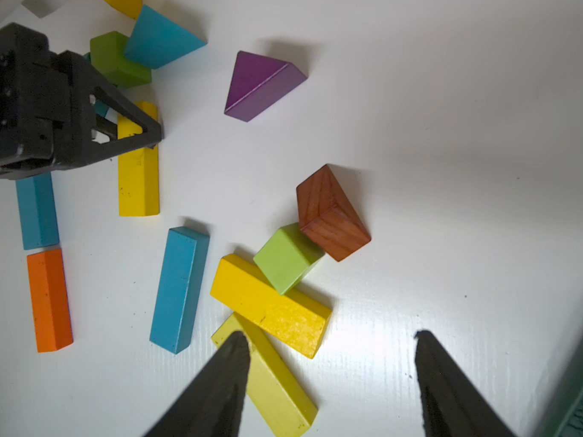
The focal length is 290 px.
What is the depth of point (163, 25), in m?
0.212
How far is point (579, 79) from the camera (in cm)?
16.1
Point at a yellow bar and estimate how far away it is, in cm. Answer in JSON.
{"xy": [291, 316], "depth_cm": 19.8}
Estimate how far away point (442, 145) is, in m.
0.181
